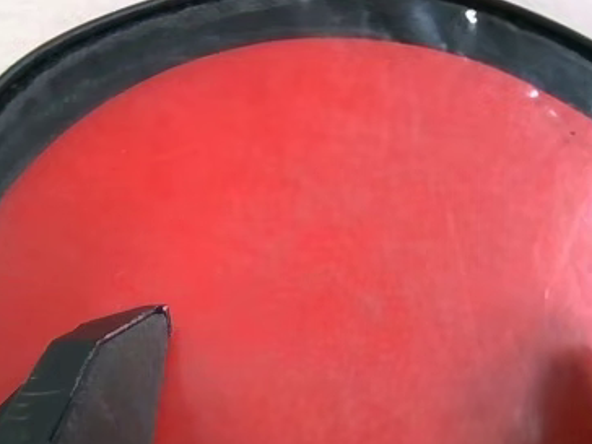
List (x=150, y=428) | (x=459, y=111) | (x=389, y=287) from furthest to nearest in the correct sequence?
(x=459, y=111) > (x=389, y=287) > (x=150, y=428)

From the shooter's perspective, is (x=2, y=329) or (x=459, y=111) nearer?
(x=2, y=329)

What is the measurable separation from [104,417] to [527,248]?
8.6cm

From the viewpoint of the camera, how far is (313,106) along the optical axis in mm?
142

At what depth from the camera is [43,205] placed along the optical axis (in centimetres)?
11.8

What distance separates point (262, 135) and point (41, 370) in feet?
0.245

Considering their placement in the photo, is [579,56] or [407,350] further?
[579,56]

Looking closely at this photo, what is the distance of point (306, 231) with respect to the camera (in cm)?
12.2

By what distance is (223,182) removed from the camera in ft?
0.420

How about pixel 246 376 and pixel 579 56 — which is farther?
pixel 579 56

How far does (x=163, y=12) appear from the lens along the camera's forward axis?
0.485 feet

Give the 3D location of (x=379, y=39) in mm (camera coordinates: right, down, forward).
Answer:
(20, -44, 156)

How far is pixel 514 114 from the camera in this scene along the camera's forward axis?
0.145m

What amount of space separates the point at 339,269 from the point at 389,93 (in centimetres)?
5.0

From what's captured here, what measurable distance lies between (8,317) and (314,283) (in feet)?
0.168

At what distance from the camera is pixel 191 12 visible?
150 millimetres

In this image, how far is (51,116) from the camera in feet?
0.424

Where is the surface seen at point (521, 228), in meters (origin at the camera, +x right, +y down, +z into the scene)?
(0.045, 0.002, 0.127)

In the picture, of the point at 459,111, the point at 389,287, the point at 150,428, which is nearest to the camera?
the point at 150,428

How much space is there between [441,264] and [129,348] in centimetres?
6.1

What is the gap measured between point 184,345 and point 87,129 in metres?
0.051

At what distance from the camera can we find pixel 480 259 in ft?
0.398

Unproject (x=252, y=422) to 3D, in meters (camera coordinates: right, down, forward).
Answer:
(-0.007, 0.032, 0.100)
